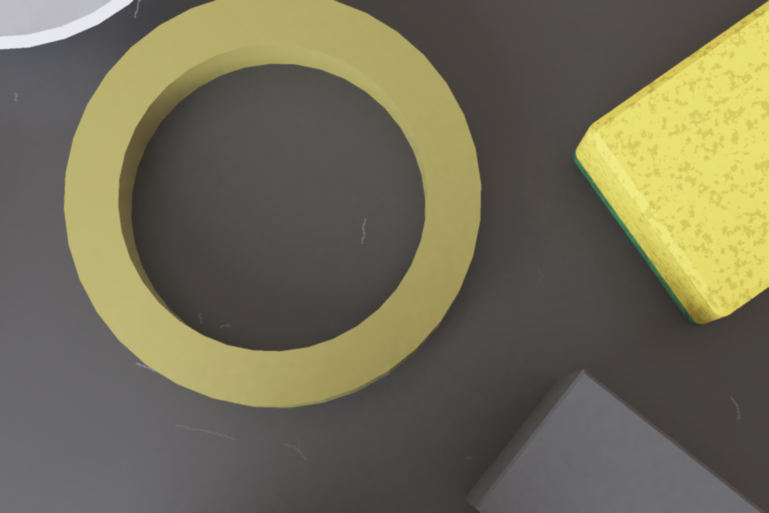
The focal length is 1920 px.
Estimate the camera's range to the surface at <569, 79>. [cm]
Answer: 49.7 cm.
Determine the distance from the surface at <758, 372> to the surface at <181, 471>. [cm]
Answer: 14.9 cm.
Looking at this photo, is the surface at <758, 372> or the surface at <568, 426> farther from where the picture was taken?
Answer: The surface at <758, 372>.
How much is the distance from the surface at <130, 90> to the surface at <569, 79> (cm)?
Answer: 11.4 cm.
depth from camera for the surface at <181, 471>
[cm]
Answer: 48.8 cm.
Let me know the depth of the surface at <762, 275>. [cm]
Answer: 45.1 cm.
